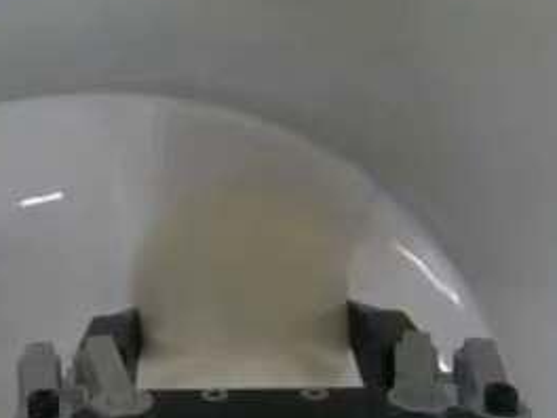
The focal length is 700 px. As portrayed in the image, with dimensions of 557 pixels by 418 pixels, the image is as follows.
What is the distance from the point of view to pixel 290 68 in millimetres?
262

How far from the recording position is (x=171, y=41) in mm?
248

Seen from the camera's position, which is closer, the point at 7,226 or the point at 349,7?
the point at 7,226

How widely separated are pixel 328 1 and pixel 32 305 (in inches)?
6.11

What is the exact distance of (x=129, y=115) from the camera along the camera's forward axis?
0.217m

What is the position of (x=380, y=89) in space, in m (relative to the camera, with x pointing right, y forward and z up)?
(0.039, 0.274, 0.047)

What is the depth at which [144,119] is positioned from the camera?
0.218 m

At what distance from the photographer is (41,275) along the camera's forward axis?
0.231m

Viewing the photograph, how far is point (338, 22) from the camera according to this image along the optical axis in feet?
0.874

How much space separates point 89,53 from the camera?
0.239 metres

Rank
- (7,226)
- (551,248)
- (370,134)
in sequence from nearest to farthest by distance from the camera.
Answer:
(7,226) < (370,134) < (551,248)

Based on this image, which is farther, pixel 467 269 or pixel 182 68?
pixel 467 269

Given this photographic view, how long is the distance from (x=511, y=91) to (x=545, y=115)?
1.8 centimetres

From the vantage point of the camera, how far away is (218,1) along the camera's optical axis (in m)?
0.252

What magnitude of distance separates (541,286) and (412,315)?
75 millimetres

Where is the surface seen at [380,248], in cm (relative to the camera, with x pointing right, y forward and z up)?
(3.5, 24.9, -1.3)

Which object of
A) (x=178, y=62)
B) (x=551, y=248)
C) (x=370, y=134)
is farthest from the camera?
(x=551, y=248)

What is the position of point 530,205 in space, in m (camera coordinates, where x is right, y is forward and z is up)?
(0.103, 0.297, 0.002)

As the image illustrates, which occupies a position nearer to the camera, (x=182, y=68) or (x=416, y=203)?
(x=182, y=68)

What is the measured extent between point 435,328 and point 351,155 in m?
0.071

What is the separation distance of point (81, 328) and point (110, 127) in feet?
0.235

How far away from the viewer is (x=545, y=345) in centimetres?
30.4

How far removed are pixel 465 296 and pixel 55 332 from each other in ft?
0.474
